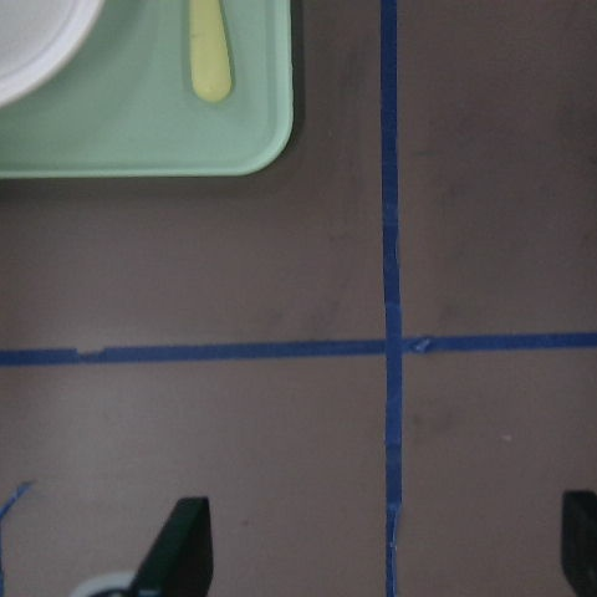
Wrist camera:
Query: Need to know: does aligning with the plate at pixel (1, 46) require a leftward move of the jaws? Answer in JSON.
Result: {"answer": true}
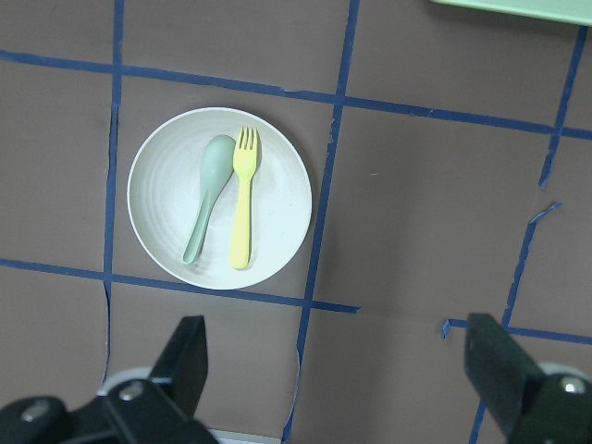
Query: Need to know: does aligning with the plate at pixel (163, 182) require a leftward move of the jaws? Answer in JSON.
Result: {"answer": true}
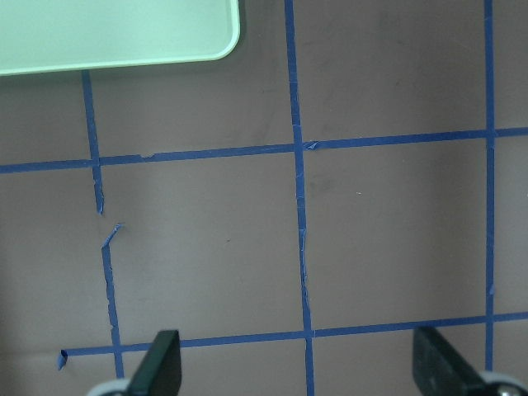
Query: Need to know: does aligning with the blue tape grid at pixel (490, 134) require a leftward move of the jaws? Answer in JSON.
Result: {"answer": false}
